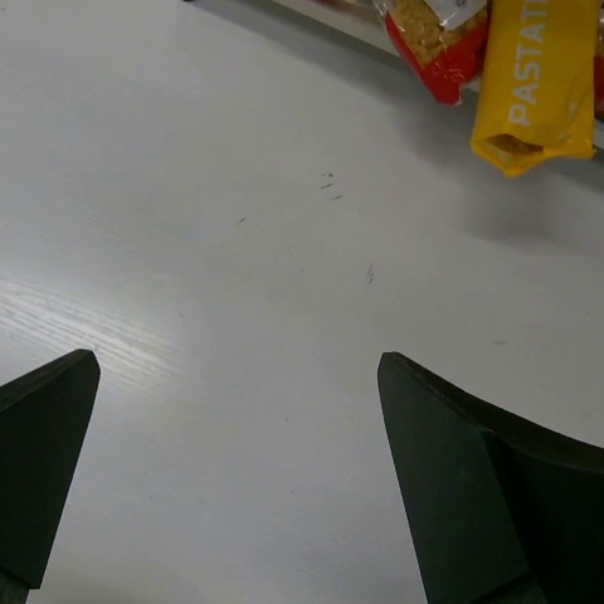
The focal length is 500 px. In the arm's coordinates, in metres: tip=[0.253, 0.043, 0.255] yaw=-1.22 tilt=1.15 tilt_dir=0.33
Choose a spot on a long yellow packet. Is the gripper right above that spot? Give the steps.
Long yellow packet: pixel (536, 97)
Spot straight below the gripper: (239, 408)
Error right in the picture ~ 0.188 m
Error up in the picture ~ 0.185 m
Picture right, in the arm's axes = (cos(yaw), sin(yaw)) = (cos(-1.22), sin(-1.22)) = (0.344, -0.939)
Picture up, in the arm's axes = (-sin(yaw), cos(yaw)) = (0.939, 0.344)
Move = error right * picture right + error up * picture up = 0.188 * (0.344, -0.939) + 0.185 * (0.939, 0.344) = (0.238, -0.113) m
New position = tip + move = (0.253, 0.043) + (0.238, -0.113) = (0.491, -0.070) m
Length of the move = sqrt(0.238**2 + (-0.113)**2) = 0.263 m
Lined up (within 0.02 m)? 0.263 >= 0.02, so no
